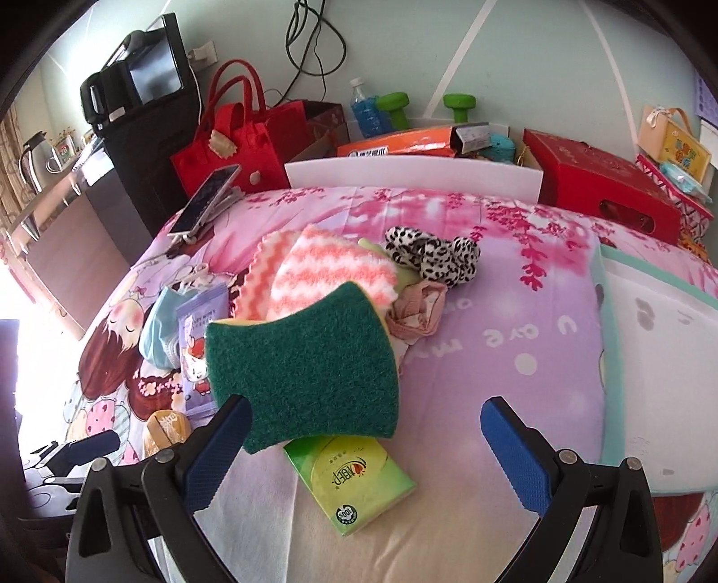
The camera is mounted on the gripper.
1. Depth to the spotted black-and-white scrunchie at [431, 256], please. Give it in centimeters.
18.4 centimeters
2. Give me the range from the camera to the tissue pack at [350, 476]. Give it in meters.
0.126 meters
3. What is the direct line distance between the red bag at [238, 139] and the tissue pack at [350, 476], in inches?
21.7 inches
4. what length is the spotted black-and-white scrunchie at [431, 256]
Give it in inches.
2.9 inches
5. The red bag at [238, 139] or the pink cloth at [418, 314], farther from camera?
The red bag
